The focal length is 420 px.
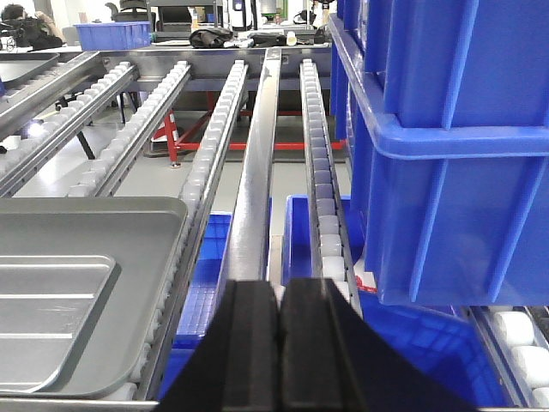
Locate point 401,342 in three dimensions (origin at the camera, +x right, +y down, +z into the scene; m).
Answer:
(0.260, 0.305, 0.868)

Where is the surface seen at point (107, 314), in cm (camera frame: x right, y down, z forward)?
(-14.0, 10.3, 36.0)

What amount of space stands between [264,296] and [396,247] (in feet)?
0.87

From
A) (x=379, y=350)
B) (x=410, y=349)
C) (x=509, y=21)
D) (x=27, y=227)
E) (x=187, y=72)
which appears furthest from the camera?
(x=187, y=72)

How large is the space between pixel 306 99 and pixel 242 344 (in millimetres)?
854

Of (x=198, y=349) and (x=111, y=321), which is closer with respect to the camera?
(x=198, y=349)

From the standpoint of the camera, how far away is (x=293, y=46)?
4.002 ft

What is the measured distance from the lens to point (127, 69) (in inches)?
43.84

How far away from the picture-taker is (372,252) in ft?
1.27

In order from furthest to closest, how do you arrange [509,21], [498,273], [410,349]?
[410,349] > [498,273] > [509,21]

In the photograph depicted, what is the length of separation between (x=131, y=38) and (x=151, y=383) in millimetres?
1359

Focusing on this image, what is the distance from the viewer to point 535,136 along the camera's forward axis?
0.28m

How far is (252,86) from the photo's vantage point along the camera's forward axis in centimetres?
109.8

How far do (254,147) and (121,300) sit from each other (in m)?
0.35

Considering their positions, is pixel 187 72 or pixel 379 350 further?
pixel 187 72

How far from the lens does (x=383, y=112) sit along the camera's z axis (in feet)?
1.06

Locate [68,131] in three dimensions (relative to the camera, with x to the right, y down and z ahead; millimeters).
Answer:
(-374, -110, 776)

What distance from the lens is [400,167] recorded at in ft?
1.02

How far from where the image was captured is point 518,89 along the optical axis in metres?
0.28

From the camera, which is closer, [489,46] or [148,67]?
[489,46]

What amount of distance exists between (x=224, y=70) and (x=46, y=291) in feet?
3.03

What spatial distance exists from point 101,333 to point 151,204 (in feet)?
0.58

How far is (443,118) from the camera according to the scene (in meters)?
0.29
